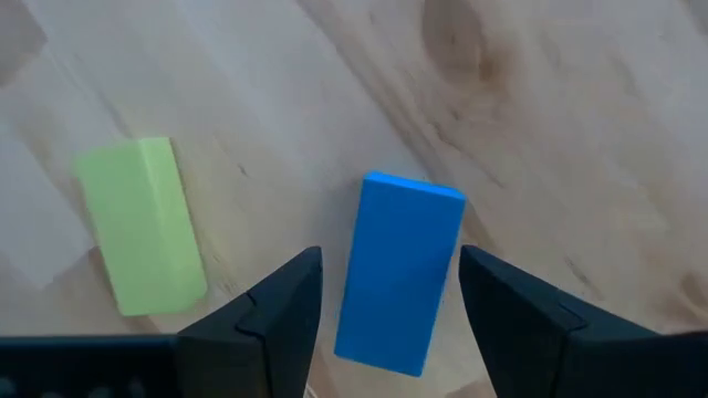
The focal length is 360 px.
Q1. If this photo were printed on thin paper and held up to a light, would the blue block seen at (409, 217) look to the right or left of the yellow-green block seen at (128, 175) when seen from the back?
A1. left

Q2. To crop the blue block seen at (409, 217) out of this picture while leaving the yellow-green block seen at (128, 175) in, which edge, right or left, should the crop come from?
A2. right

